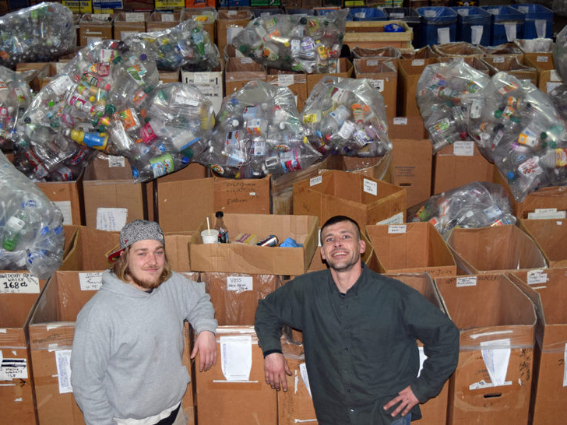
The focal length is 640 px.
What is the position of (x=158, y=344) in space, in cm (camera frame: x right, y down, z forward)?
(-45, 47, 227)

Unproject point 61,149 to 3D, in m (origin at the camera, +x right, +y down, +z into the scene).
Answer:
(-1.35, -0.38, 3.88)

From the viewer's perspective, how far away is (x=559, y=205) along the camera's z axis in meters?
3.82

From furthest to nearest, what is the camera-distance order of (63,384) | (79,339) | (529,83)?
(529,83) > (63,384) > (79,339)

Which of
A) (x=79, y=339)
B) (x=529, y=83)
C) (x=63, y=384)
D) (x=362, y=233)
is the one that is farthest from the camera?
(x=529, y=83)

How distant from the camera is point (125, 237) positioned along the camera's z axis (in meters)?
2.33

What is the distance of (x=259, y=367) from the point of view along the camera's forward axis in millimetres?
2747

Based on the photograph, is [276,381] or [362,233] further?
[362,233]

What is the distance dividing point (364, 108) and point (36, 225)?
2.05 meters

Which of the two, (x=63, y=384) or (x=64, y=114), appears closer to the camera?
(x=63, y=384)

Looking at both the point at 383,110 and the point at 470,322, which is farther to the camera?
the point at 383,110

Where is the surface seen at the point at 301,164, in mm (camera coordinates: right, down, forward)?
(107, -293, 3898)

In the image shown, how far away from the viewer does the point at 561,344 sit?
104 inches

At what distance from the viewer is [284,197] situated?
12.8 ft

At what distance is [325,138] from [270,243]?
1.02 meters

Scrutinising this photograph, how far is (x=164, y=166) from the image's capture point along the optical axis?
3.73m

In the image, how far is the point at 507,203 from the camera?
3.86 meters

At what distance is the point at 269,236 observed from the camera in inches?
133

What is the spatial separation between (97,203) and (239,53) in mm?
2171

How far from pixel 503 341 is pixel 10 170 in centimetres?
248

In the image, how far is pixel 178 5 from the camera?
7.48 meters

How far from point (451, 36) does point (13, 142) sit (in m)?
5.04

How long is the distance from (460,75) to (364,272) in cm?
250
